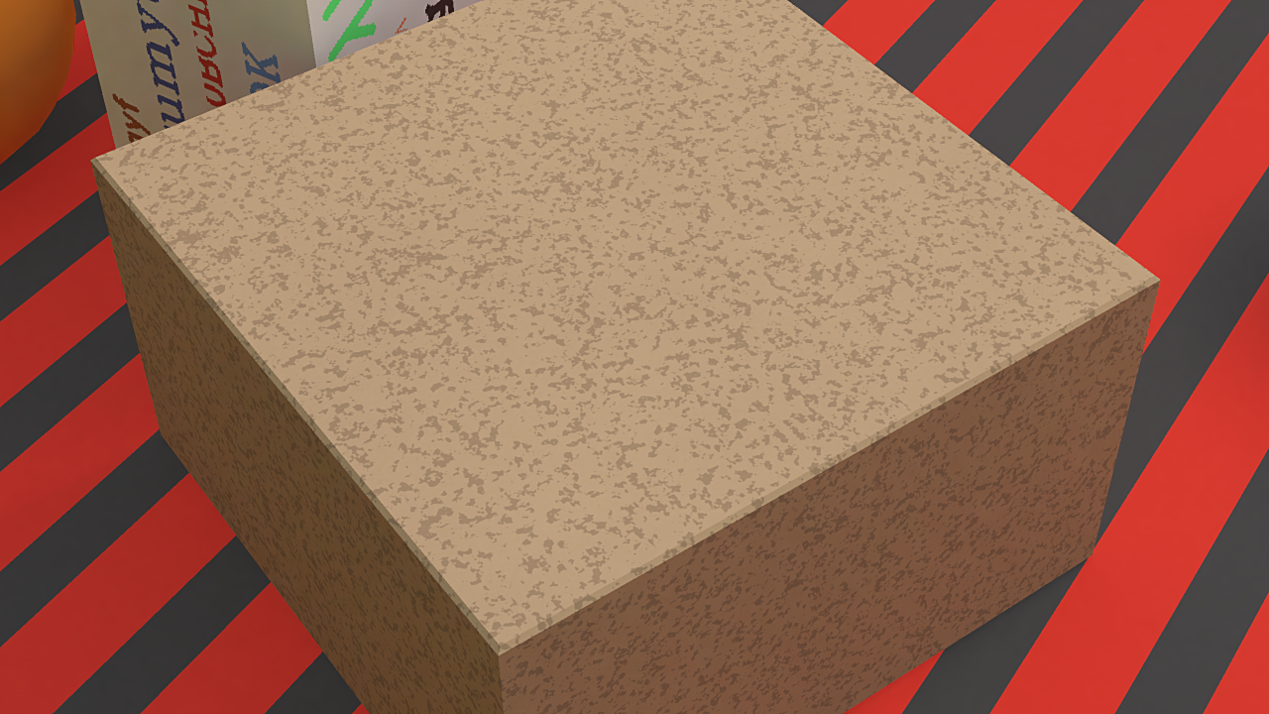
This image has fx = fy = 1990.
* **the spot at pixel <297, 252> distance from the box @ <625, 359>:** 2.3 inches
* **camera depth of the spot at pixel <615, 667>:** 11.4 inches
* **the spot at pixel <999, 335> distance to camera:** 12.3 inches
* **closer to viewer the box @ <625, 359> vs the spot at pixel <1249, 251>:** the box @ <625, 359>
* **the spot at pixel <763, 651> depth value:** 12.4 inches
* **depth reading for the spot at pixel <297, 252>:** 12.9 inches
* **the spot at pixel <664, 141> z distance from camera:** 13.6 inches
* **est. distance the spot at pixel <763, 651> to the spot at pixel <1139, 618>:** 3.4 inches
